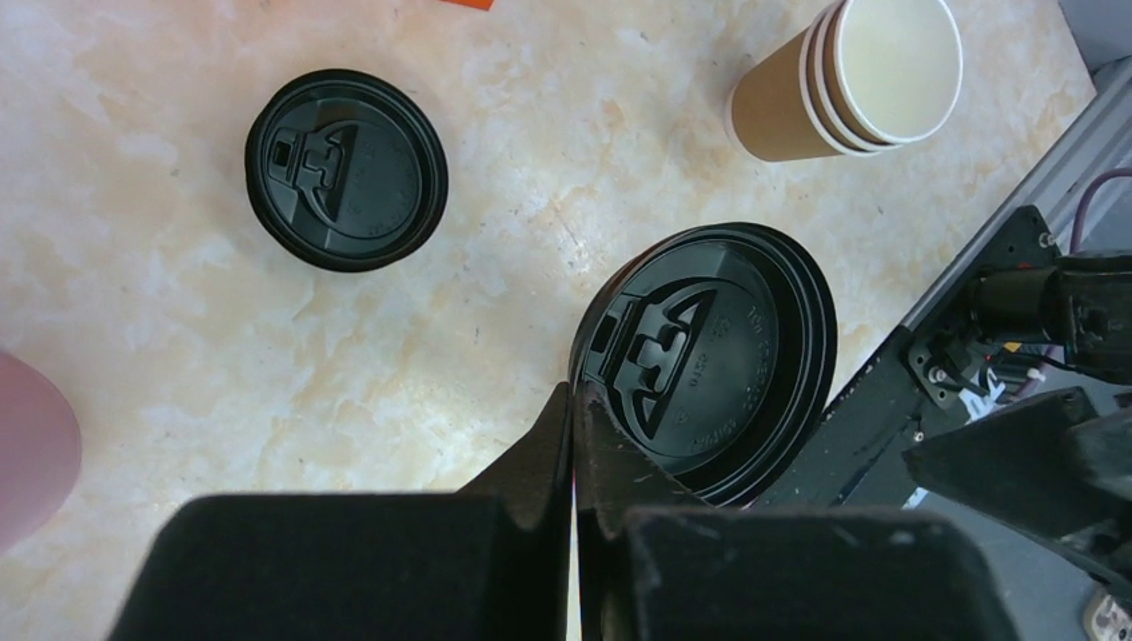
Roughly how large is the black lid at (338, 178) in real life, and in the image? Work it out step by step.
Actual size: about 9.4 cm
Edges: (277, 240), (413, 104)
Apparent size = sqrt((413 - 277)^2 + (240 - 104)^2) = 192 px
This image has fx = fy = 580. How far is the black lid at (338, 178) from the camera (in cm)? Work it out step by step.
Distance from the camera = focal length * actual size / apparent size = 580 * 9.4 / 192 = 28.4 cm
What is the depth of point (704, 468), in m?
0.188
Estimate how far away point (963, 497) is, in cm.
19.7
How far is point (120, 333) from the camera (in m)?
0.289
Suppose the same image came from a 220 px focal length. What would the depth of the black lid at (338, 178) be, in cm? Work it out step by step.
Distance from the camera = focal length * actual size / apparent size = 220 * 9.4 / 192 = 10.8 cm
